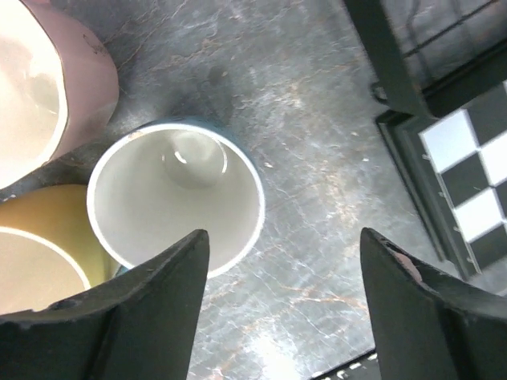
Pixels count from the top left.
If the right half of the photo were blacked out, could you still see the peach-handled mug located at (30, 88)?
Yes.
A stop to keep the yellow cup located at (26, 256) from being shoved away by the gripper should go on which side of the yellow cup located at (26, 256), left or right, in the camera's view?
Left.
